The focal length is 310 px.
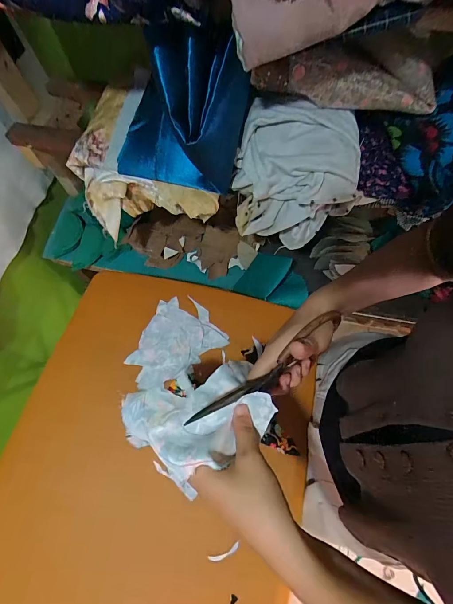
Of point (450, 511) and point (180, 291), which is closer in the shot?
point (450, 511)

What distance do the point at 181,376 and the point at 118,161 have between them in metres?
0.37

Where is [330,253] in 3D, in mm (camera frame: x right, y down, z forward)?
(236, -110, 709)

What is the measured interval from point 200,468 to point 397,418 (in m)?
0.17

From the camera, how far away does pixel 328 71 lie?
1.314 ft

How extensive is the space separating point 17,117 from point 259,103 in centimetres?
51.2

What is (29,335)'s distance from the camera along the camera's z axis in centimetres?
83.8

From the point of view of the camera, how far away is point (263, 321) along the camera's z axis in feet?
1.93

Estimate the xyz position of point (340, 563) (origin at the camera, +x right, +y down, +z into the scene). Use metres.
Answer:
(0.091, 0.210, 0.251)

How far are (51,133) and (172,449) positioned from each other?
24.95 inches

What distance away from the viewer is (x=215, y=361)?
0.57m

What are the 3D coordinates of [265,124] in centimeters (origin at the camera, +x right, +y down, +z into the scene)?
(5.6, -25.5, 44.9)

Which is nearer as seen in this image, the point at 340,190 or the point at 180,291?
the point at 340,190

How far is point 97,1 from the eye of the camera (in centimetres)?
31.3

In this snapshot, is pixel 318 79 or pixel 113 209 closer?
pixel 318 79

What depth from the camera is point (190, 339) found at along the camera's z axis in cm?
58.1

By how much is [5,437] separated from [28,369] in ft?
0.60

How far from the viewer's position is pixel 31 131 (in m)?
0.60

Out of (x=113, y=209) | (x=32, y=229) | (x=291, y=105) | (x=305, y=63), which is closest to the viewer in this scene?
(x=305, y=63)

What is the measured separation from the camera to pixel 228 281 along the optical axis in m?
0.73

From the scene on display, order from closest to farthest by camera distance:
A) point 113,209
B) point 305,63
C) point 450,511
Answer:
point 450,511
point 305,63
point 113,209

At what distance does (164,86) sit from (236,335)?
39.6 centimetres

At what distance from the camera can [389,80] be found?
16.06 inches
